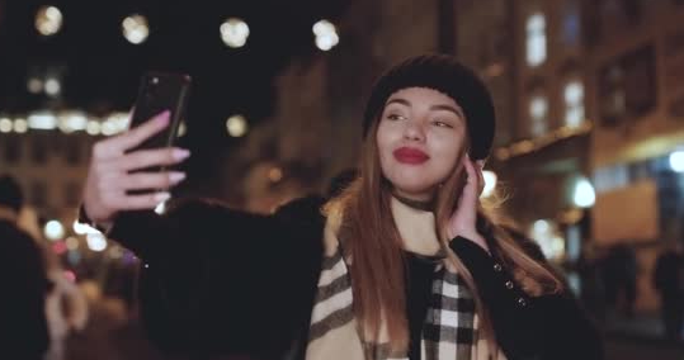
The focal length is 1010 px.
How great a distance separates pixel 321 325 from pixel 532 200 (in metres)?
30.7

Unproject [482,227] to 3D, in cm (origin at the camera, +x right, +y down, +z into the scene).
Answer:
(42, 14, 303)

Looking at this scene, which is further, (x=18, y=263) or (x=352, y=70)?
(x=352, y=70)

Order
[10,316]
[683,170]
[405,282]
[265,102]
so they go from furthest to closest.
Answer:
[265,102] → [683,170] → [10,316] → [405,282]

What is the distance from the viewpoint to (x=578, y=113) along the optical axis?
3034cm

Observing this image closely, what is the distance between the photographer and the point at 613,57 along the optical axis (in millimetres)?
27980

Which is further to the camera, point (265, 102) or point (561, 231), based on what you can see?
point (265, 102)

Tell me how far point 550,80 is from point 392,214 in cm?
2946

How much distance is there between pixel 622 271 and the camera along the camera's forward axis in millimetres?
22417

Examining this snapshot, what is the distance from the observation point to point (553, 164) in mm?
31681

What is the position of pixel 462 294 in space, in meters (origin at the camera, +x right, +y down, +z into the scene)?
(0.32, 0.30, 2.66)

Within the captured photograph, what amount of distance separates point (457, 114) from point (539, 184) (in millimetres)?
30446

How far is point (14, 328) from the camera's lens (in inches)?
216

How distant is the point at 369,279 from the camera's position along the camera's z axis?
8.16 feet

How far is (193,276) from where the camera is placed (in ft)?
6.87

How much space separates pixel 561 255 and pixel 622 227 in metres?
2.93

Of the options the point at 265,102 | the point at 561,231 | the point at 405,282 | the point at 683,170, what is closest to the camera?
the point at 405,282

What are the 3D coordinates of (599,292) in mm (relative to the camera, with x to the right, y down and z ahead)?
(5365, 2339, 21018)

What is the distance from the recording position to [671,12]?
2516 centimetres

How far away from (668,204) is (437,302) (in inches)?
1002

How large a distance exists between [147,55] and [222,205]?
2364cm

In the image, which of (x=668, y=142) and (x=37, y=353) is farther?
(x=668, y=142)

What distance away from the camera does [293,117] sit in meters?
68.7
